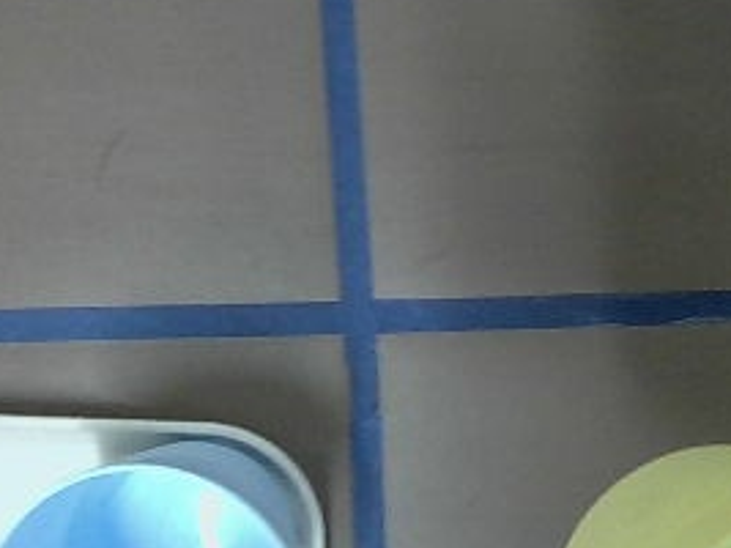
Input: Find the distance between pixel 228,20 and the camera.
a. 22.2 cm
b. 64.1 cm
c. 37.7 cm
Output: c
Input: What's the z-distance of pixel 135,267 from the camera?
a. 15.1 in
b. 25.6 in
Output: a
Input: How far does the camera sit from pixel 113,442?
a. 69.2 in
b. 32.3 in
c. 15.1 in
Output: c
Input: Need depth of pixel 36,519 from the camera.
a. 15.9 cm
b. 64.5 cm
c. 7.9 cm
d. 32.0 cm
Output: d
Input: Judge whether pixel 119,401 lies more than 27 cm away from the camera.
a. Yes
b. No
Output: a
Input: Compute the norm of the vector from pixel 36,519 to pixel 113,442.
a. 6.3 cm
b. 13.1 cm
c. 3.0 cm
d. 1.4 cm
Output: a
